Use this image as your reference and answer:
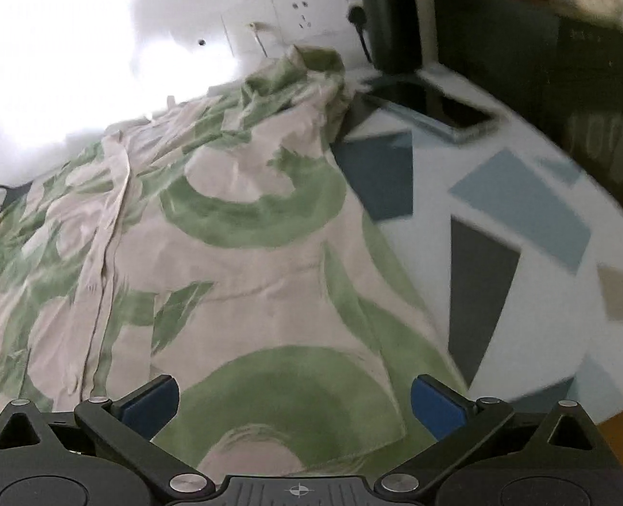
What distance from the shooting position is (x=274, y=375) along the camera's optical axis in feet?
0.649

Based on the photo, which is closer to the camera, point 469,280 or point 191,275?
point 469,280

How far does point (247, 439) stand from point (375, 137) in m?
0.323

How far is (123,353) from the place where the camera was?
22.7cm

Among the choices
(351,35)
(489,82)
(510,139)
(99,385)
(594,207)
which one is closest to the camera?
(99,385)

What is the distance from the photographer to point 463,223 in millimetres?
263

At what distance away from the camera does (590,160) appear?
0.416 m

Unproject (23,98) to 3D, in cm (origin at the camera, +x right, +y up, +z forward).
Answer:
(-55.6, 32.6, 49.1)

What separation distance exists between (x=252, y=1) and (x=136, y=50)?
216mm

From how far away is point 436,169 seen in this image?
0.319 metres

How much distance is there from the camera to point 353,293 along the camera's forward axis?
0.234 m

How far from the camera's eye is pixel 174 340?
22.7cm

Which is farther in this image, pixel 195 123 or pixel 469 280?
pixel 195 123

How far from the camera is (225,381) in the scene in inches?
7.86

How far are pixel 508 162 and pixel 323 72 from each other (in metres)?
0.276

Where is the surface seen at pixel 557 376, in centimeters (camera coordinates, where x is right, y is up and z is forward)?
(14.6, -6.7, 16.5)

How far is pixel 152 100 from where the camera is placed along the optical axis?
577 mm

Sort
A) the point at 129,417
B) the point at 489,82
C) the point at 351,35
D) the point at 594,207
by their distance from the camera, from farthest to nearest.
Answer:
the point at 351,35
the point at 489,82
the point at 594,207
the point at 129,417

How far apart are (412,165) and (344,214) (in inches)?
3.71

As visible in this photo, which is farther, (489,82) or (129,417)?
(489,82)

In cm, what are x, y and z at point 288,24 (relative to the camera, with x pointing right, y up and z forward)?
(-3.4, 39.8, 53.1)

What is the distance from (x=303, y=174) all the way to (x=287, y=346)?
18.6 centimetres

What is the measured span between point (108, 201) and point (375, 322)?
13.64 inches
